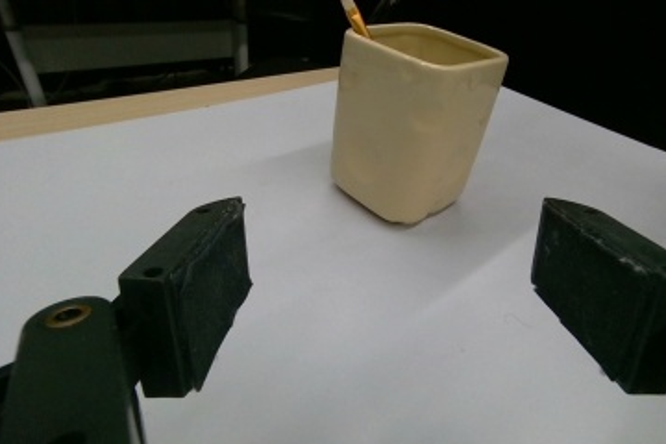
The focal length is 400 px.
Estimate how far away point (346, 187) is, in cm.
28.9
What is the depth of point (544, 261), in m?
0.101
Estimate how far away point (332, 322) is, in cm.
20.9
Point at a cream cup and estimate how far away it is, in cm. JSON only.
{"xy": [417, 119], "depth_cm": 22.6}
